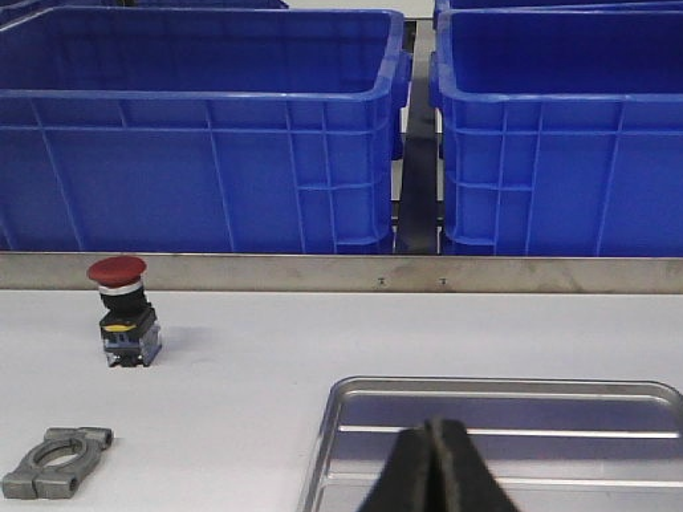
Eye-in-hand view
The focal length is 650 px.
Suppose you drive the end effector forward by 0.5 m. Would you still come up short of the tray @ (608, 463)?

No.

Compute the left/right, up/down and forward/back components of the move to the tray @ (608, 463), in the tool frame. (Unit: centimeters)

10.7 right, then 16.1 down, then 23.5 forward

